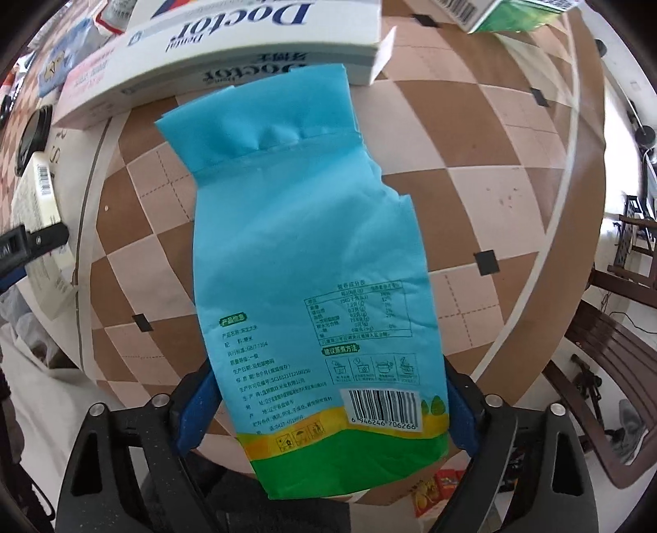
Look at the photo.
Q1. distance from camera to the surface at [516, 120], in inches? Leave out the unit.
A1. 3.5

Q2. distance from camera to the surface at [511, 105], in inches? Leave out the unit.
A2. 3.4

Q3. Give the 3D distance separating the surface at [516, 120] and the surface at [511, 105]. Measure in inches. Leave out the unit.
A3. 0.4

